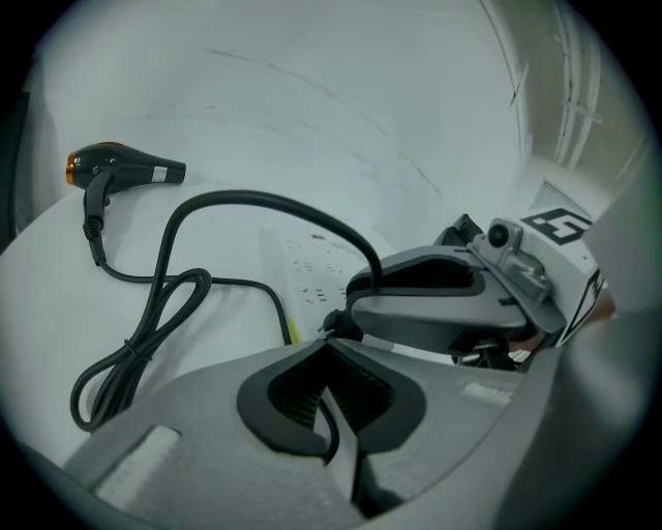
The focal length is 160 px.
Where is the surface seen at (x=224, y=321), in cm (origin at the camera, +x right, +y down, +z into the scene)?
(-9.3, 5.2, 11.9)

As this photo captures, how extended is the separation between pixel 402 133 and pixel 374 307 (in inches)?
24.15

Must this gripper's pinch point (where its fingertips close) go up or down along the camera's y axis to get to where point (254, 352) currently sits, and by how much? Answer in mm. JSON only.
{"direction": "down", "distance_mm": 21}

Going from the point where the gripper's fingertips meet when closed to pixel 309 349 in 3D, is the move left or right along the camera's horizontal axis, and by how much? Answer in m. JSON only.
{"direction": "left", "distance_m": 0.021}

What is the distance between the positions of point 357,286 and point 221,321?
120 mm

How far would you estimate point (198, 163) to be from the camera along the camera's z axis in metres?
0.272

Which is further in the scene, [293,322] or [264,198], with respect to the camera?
[293,322]

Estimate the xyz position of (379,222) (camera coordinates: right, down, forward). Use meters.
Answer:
(0.213, -0.179, 0.647)

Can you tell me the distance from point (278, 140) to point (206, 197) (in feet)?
1.247

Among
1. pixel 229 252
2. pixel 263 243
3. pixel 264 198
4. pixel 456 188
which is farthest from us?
pixel 456 188

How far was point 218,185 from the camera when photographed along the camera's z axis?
310 millimetres

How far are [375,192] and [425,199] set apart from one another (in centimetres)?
32.9

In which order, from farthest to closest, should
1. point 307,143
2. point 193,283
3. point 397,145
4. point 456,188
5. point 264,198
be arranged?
point 456,188, point 397,145, point 307,143, point 193,283, point 264,198

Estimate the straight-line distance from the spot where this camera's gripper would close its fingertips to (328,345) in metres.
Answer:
0.016

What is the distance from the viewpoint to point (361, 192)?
1.693ft

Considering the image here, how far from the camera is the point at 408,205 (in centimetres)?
64.9

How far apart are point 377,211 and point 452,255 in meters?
0.544

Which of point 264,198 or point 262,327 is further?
point 262,327

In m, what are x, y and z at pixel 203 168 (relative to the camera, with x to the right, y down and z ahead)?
(-0.312, -0.235, 0.286)

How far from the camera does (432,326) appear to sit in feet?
0.216

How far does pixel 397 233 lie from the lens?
0.753m

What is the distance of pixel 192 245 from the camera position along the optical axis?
0.519ft

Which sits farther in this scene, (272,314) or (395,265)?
(272,314)

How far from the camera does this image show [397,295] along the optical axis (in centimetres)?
8.4

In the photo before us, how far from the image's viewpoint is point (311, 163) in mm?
392

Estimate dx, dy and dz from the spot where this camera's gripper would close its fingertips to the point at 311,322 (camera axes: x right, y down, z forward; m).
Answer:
(-0.024, 0.001, 0.028)

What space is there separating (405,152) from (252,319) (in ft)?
2.178
